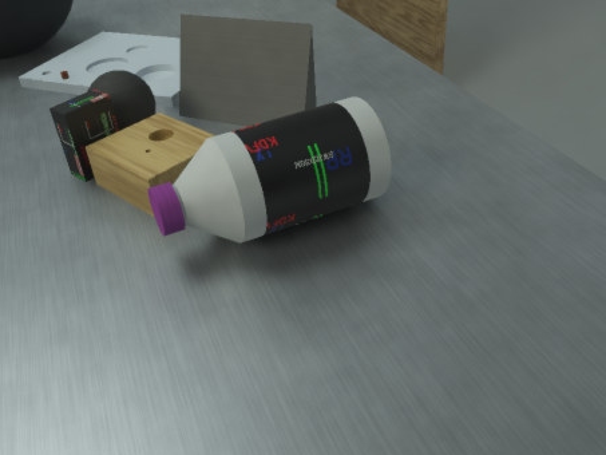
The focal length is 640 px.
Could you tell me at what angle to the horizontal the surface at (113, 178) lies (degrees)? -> 90
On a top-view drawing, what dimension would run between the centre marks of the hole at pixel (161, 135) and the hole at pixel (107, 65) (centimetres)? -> 23.2
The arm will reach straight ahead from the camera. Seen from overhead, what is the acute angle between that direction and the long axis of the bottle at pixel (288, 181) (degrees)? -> 67
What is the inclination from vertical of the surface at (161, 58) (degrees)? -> 89
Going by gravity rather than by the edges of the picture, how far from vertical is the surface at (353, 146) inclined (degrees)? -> 36
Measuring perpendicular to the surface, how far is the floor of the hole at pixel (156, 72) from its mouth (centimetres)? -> 0.7
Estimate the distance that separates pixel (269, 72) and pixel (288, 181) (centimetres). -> 17.7
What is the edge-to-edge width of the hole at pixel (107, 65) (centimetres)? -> 4.4
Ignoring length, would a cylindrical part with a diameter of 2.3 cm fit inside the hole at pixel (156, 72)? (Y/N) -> Y
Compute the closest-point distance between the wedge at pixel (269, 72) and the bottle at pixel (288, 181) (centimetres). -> 7.1
